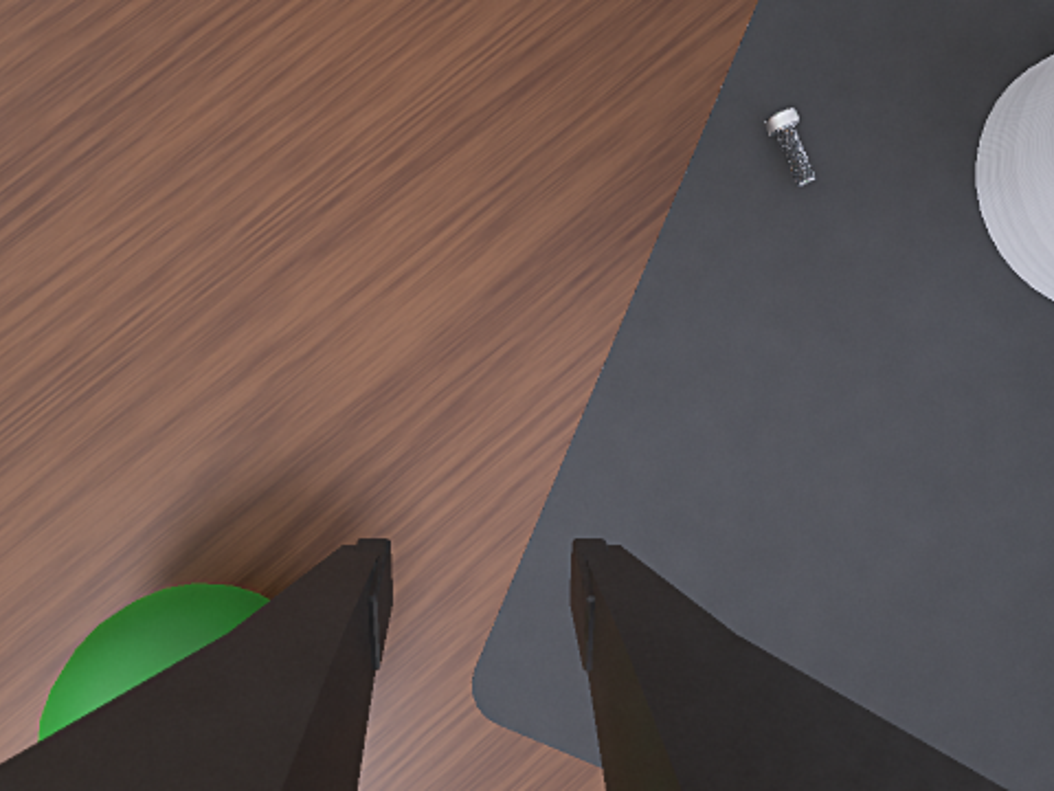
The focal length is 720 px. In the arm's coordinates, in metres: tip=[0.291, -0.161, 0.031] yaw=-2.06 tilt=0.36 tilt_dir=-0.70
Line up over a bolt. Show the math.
Bolt: at (791, 143)
Going straight down, the gripper lands at: (455, 506)
Error right in the picture: about 0.104 m
Error up in the picture: about 0.112 m
Picture right, in the arm's axes = (cos(yaw), sin(yaw)) = (cos(-2.06), sin(-2.06)) = (-0.470, -0.883)
Picture up, in the arm's axes = (-sin(yaw), cos(yaw)) = (0.883, -0.470)
Move = error right * picture right + error up * picture up = 0.104 * (-0.470, -0.883) + 0.112 * (0.883, -0.470) = (0.050, -0.144) m
New position = tip + move = (0.291, -0.161) + (0.050, -0.144) = (0.341, -0.305) m
Length of the move = sqrt(0.050^2 + (-0.144)^2) = 0.152 m
Lined up before moving (within 0.02 m)? 0.152 >= 0.02, so no
